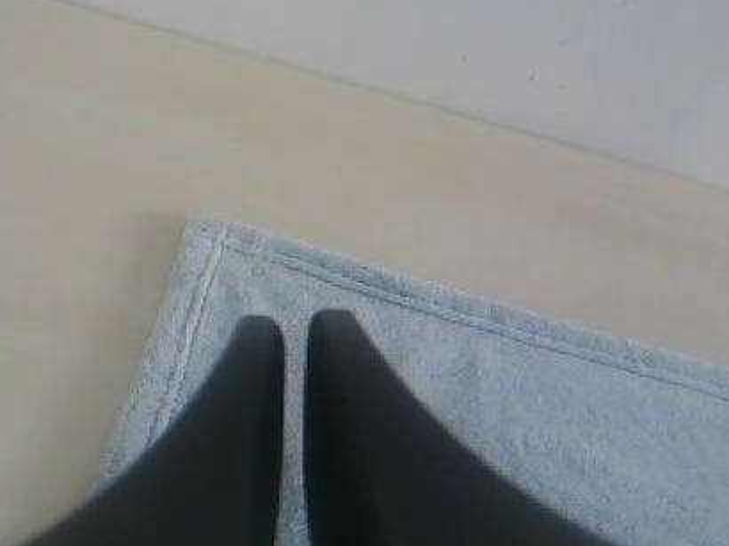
**Question:** What's the depth to pixel (143,208), in millimetres?
**Answer:** 534mm.

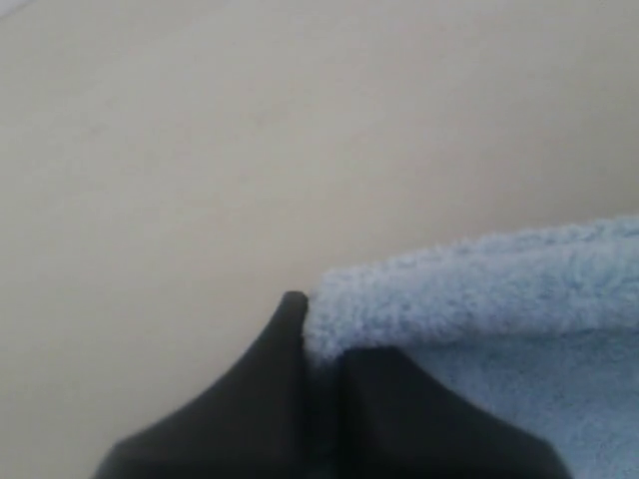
**Question:** What's the depth to pixel (86,266), in millimetres?
**Answer:** 344mm.

